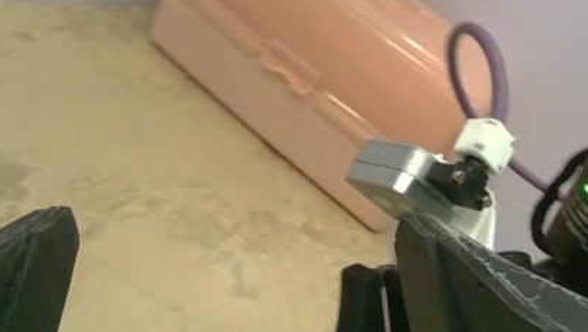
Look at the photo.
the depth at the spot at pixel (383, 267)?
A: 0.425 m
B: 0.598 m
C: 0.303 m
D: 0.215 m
C: 0.303 m

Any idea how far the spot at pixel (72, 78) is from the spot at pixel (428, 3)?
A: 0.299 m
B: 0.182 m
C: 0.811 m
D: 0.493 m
D: 0.493 m

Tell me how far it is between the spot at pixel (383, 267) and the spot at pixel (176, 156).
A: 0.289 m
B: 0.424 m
B: 0.424 m

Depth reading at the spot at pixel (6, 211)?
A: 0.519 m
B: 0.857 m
A: 0.519 m

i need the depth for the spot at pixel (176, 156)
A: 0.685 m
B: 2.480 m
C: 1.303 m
A: 0.685 m

